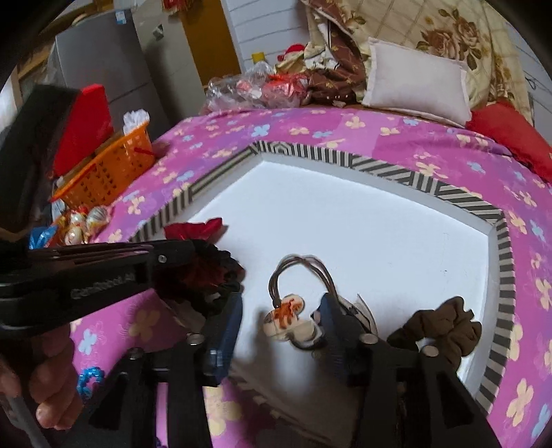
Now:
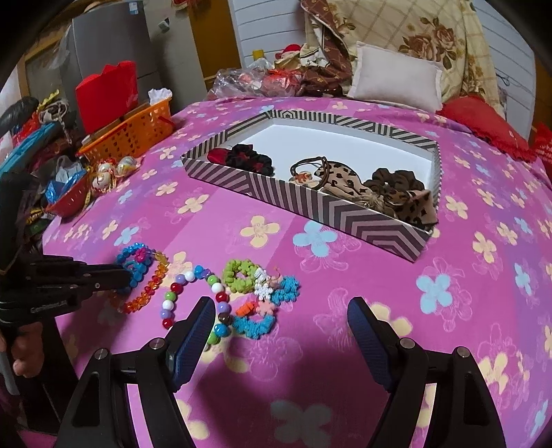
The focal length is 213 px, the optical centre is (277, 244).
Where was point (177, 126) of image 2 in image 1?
[160, 155]
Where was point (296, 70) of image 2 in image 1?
[301, 74]
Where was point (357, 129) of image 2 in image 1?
[385, 179]
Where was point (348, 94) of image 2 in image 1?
[364, 101]
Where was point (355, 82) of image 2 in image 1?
[371, 86]
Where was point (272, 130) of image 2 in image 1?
[261, 171]
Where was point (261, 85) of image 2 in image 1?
[261, 93]
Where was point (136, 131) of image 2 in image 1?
[109, 169]
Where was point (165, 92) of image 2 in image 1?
[142, 116]
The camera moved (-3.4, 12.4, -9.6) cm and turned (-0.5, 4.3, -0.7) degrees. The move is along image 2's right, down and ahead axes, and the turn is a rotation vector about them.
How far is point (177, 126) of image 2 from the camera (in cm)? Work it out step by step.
In image 1: (160, 155)
Lens distortion: too large to triangulate
Depth by eye ≈ 56.2 cm
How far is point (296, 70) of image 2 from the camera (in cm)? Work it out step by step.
In image 1: (301, 74)
Lens distortion: too large to triangulate
Depth by eye ≈ 74.0 cm
